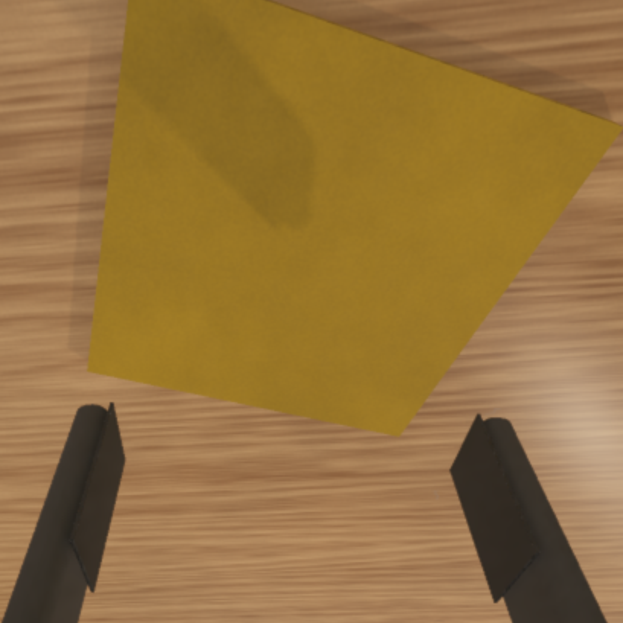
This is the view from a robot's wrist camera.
I want to know the distance between the gripper fingertips and the tile.
1: 9 centimetres
2: 16 centimetres
3: 5 centimetres
4: 30 centimetres
Answer:
3
How far is pixel 451,523 from where the fingertips are?
1: 3 centimetres
2: 11 centimetres
3: 23 centimetres
4: 5 centimetres
Answer:
2
How far are the tips of the gripper jaws from pixel 497,22?
1: 8 centimetres
2: 5 centimetres
Answer:
1
